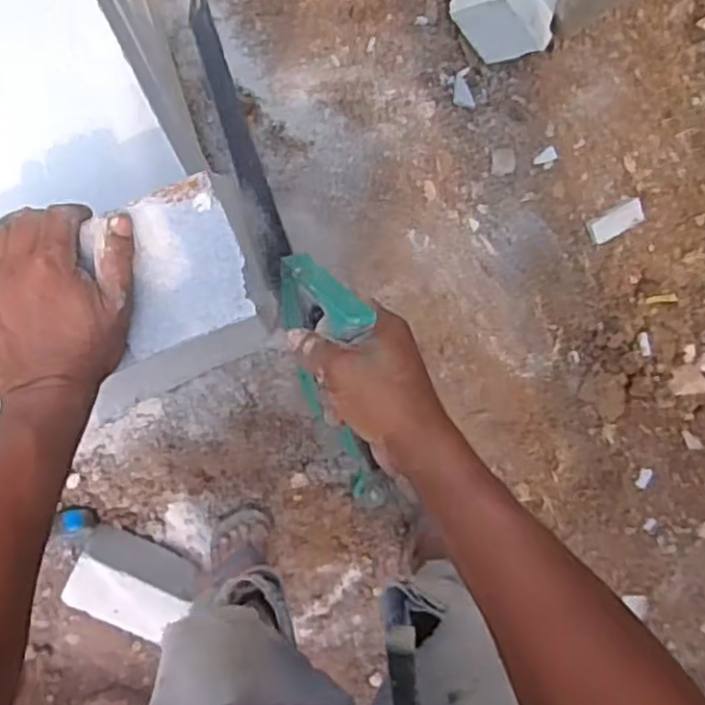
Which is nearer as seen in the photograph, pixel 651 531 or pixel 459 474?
pixel 459 474

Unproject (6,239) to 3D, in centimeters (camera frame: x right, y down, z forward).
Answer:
(-22.2, -7.2, 44.5)

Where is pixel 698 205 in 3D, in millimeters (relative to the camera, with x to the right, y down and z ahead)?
(620, -271, 1354)

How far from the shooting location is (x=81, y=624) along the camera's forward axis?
54.12 inches

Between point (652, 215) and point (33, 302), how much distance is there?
1.206 meters

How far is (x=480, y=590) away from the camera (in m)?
0.434

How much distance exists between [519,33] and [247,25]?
42.0cm

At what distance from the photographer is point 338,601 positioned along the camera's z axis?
138.3cm

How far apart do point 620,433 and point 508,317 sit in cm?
31.8

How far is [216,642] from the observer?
2.416ft

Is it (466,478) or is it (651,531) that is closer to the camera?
(466,478)

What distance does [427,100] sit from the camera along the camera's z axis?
3.871 feet

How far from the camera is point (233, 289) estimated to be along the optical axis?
472 mm

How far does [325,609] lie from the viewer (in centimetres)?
138.7

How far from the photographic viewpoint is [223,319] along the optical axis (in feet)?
1.561

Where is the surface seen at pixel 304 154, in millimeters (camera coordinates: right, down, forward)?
(-74, -300, 1070)

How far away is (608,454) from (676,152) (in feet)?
1.827

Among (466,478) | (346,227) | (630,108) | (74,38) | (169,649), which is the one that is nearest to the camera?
(466,478)

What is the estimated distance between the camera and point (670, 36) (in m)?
1.305

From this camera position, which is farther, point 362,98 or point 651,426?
point 651,426

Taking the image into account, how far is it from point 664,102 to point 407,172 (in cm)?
52.3

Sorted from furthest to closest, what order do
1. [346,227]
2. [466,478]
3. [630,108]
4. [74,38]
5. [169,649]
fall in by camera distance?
[630,108] → [346,227] → [169,649] → [74,38] → [466,478]

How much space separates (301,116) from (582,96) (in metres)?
0.530
